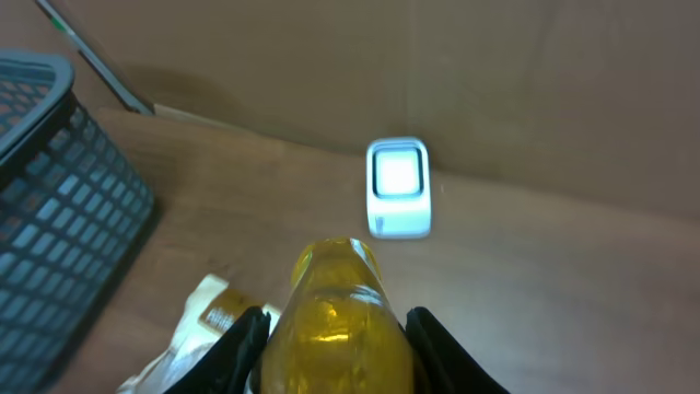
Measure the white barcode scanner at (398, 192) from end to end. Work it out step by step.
Physical span ≈ 14.6 cm
Edges: (398, 138), (398, 238)
Apparent span = 238 - 138 = 100 px
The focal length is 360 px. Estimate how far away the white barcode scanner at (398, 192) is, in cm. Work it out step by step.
Depth = focal length · physical span / apparent span = 360 · 14.6 / 100 = 52.6 cm
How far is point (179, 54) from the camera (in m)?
0.599
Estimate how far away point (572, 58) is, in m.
0.365
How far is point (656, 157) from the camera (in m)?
0.428
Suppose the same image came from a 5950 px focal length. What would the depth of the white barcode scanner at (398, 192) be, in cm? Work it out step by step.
Depth = focal length · physical span / apparent span = 5950 · 14.6 / 100 = 868.7 cm
